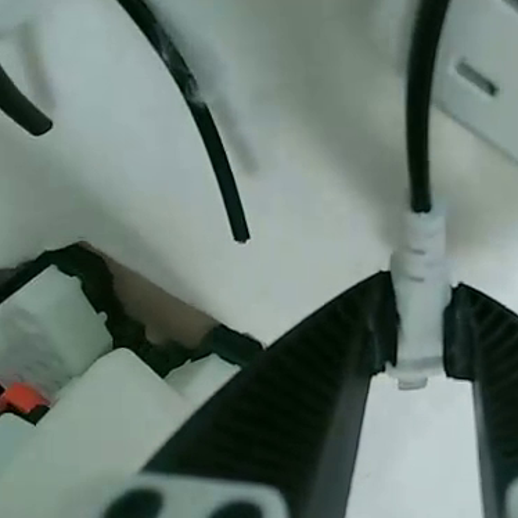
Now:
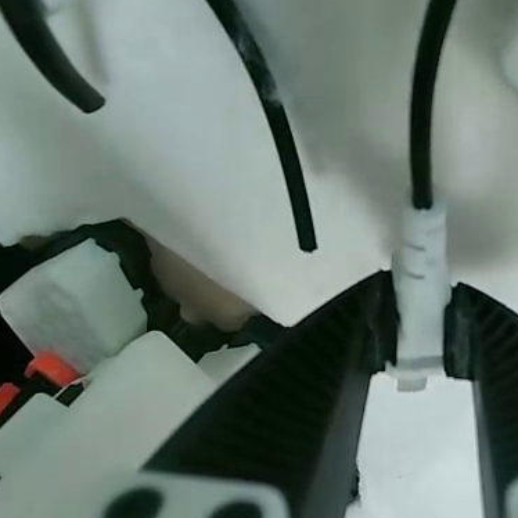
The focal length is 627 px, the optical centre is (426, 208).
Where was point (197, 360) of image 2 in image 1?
[163, 376]
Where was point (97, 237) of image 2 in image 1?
[59, 263]
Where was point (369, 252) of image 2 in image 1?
[306, 245]
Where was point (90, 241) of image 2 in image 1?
[52, 267]
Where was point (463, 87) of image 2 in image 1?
[362, 74]
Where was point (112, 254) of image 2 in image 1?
[74, 278]
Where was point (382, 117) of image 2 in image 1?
[298, 110]
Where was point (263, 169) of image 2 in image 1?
[201, 174]
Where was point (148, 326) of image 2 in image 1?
[114, 346]
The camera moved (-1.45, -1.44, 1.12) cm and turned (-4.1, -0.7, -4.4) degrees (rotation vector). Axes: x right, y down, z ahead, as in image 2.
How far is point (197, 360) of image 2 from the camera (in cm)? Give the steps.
Match in image 1: (163, 376)
Lens distortion: small
Corrected for the turn = (163, 376) rotated by (4.1, 0.7, 4.4) degrees = (166, 308)
Disparity in y = 308 - 360 = -52 px
Pixels from centre = 308 - 208 = 100 px
Depth = (focal length * move down - pixels from centre * move ahead) / disparity = (627 * (-1.44) - 100 * 1.12) / (-52) = (-902.88 - 112) / (-52) = -1014.88 / (-52) = 19.5 cm
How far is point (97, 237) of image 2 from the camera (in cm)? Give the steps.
Match in image 1: (59, 263)
Lens distortion: small
Corrected for the turn = (59, 263) rotated by (4.1, 0.7, 4.4) degrees = (69, 190)
Disparity in y = 190 - 237 = -47 px
Pixels from centre = 190 - 208 = -18 px
Depth = (focal length * move down - pixels from centre * move ahead) / disparity = (627 * (-1.44) - (-18) * 1.12) / (-47) = (-902.88 - (-20.16)) / (-47) = -882.72 / (-47) = 18.8 cm
